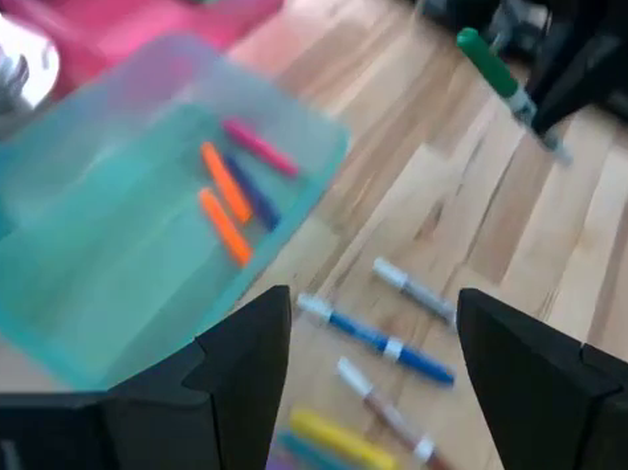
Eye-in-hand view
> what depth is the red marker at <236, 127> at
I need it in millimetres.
around 395 mm
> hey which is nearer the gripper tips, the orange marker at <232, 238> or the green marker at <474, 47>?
the green marker
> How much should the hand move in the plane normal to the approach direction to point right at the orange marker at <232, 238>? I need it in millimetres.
left: 100 mm, down: 64 mm
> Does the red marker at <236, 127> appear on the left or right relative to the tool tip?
left
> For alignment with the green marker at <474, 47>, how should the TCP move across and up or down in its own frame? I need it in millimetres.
right: 52 mm, up: 71 mm
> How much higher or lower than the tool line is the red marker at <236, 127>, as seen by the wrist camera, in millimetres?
up: 15 mm
